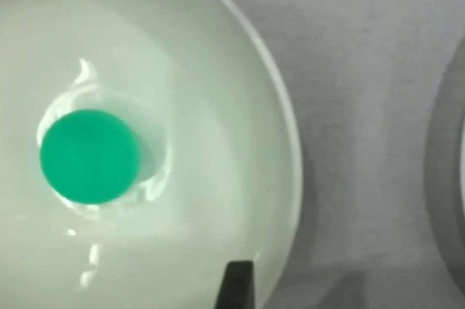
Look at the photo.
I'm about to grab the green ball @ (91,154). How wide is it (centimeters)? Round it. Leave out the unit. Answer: 4
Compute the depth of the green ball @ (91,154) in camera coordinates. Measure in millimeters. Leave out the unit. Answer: 251
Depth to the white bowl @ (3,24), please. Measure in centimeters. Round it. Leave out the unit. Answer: 24
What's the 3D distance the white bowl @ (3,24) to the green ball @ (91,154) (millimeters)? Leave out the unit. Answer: 62
